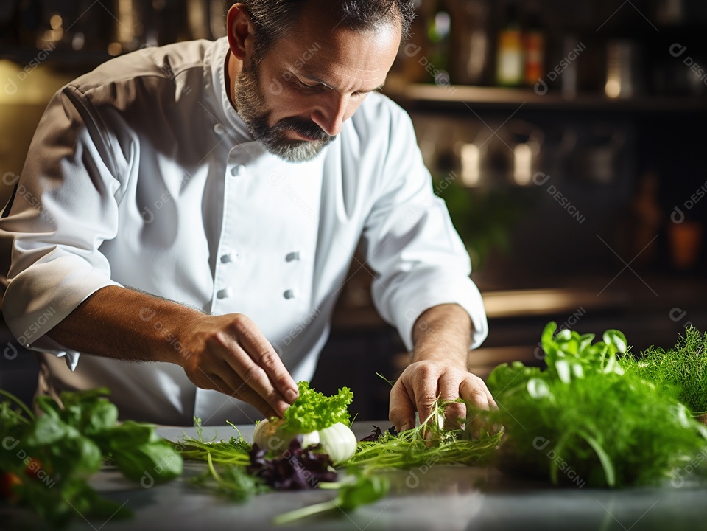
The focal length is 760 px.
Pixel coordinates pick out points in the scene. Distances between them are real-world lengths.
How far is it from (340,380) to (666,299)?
1.42 m

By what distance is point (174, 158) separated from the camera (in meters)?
1.53

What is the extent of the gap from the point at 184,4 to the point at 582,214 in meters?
1.97

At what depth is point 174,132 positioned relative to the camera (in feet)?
5.08

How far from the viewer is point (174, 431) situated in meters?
1.27

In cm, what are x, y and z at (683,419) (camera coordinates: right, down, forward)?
(40, 19, 92)

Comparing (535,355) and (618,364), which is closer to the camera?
(618,364)

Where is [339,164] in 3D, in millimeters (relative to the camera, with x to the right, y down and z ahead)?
(-31, -226, 1707)

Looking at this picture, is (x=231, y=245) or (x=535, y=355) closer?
(x=231, y=245)

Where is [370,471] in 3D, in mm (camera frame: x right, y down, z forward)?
(23, 278, 1024)

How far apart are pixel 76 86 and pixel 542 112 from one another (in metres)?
2.35

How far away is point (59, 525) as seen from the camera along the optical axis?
80 centimetres

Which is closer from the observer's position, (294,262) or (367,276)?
(294,262)

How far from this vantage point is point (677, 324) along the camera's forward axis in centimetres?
299

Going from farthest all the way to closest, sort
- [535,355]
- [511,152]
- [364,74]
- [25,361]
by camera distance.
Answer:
[511,152], [535,355], [25,361], [364,74]

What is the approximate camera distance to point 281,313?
1.65 m

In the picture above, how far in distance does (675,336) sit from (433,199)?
1.64 meters

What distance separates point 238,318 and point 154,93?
2.21ft

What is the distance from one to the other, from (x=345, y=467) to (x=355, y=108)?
645 millimetres

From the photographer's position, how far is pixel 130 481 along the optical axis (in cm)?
94

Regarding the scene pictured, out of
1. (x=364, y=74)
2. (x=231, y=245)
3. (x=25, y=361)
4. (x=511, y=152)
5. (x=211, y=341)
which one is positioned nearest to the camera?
(x=211, y=341)

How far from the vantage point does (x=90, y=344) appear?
1.27 metres

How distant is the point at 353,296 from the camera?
2.85 m
